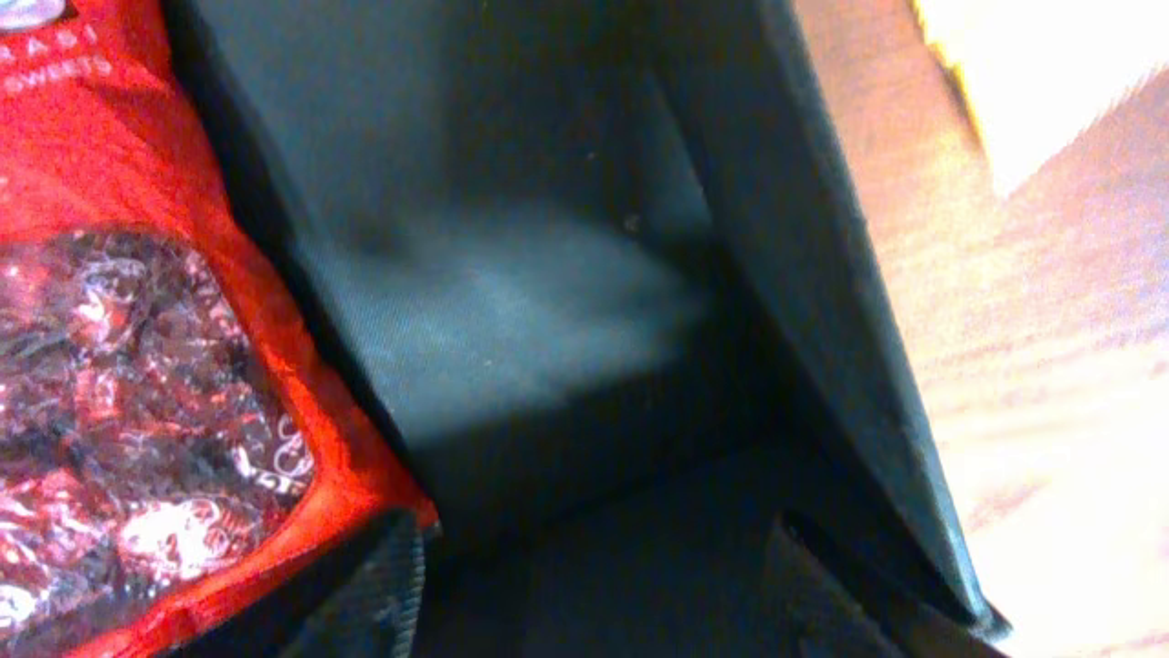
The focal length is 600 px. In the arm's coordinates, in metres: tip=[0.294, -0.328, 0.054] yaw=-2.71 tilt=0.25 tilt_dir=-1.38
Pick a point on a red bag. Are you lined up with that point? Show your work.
Red bag: at (176, 499)
Where the gripper would land: (571, 410)
Gap right in the picture ≈ -0.085 m
Gap up in the picture ≈ -0.009 m
Picture right, in the arm's axes = (cos(yaw), sin(yaw)) = (cos(-2.71), sin(-2.71)) = (-0.908, -0.418)
Picture up, in the arm's axes = (-sin(yaw), cos(yaw)) = (0.418, -0.908)
Move = gap right · picture right + gap up · picture up = -0.085 · (-0.908, -0.418) + (-0.009) · (0.418, -0.908) = (0.073, 0.044) m
Goal = tip + move = (0.294, -0.328) + (0.073, 0.044) = (0.367, -0.284) m
Length of the move = √(0.073² + 0.044²) = 0.085 m
Lined up (within 0.02 m)? 0.085 ≥ 0.02, so no
